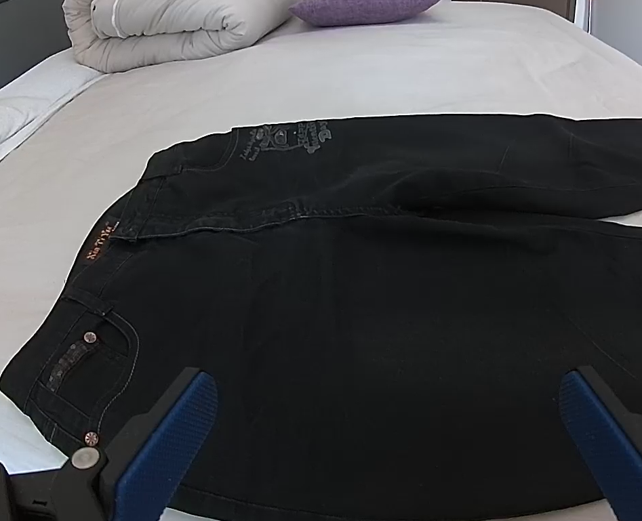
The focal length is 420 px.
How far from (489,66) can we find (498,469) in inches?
26.88

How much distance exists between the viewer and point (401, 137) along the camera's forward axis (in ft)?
1.438

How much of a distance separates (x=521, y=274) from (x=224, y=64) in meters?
0.814

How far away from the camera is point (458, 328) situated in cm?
24.3

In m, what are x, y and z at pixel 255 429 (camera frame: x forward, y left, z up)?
(0.216, 0.038, -0.092)

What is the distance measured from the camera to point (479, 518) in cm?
16.6

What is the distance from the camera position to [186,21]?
0.876 meters

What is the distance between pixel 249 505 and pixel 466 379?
0.137 m

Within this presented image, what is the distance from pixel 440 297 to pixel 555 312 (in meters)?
0.077

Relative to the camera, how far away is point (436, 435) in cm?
19.9

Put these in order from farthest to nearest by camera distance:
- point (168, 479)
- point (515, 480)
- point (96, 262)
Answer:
point (96, 262) → point (515, 480) → point (168, 479)

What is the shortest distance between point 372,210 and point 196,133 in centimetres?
34.9

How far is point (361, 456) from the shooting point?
197 millimetres

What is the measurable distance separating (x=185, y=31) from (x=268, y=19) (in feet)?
0.730

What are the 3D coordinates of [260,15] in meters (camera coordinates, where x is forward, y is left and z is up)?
(0.922, 0.173, 0.612)

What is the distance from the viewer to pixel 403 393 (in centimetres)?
21.9

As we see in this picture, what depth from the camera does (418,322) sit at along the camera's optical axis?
0.251 metres

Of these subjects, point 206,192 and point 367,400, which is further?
point 206,192

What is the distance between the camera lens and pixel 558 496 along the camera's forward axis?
16.2 cm

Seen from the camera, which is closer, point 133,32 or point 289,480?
point 289,480

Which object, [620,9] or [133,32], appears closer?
[133,32]

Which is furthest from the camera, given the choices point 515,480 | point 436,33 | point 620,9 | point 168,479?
point 620,9

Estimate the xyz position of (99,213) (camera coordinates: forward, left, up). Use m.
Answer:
(0.447, 0.265, 0.052)
